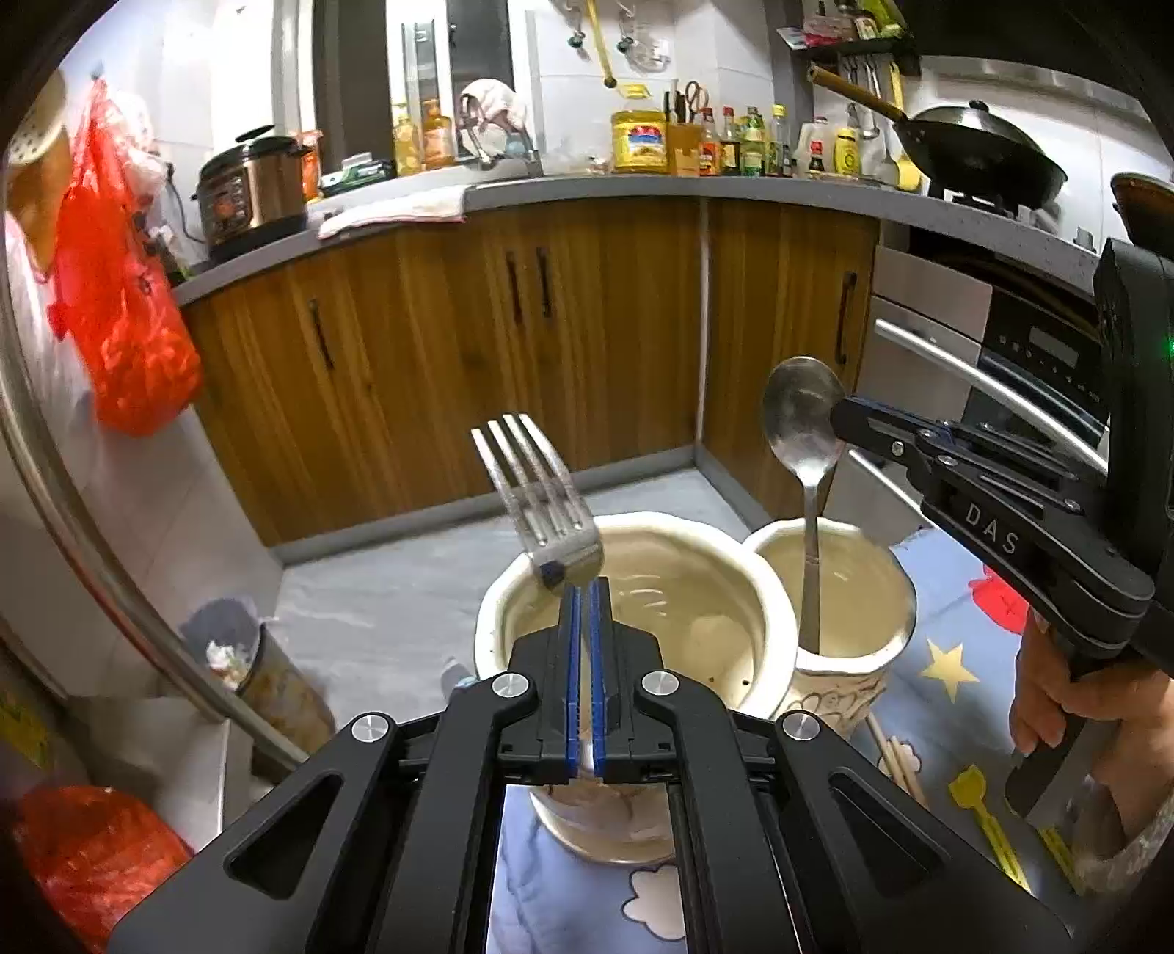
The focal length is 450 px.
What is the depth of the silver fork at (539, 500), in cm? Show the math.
Physical size ≈ 2.2 cm
Edge pixels: (510, 515), (573, 485)
Apparent size = √((573 - 510)² + (515 - 485)²) = 70 px
Distance from the camera = focal length · physical size / apparent size = 450 · 2.2 / 70 = 14.1 cm
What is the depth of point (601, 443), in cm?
112.2
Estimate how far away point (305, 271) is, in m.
0.668
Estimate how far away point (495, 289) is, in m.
0.825
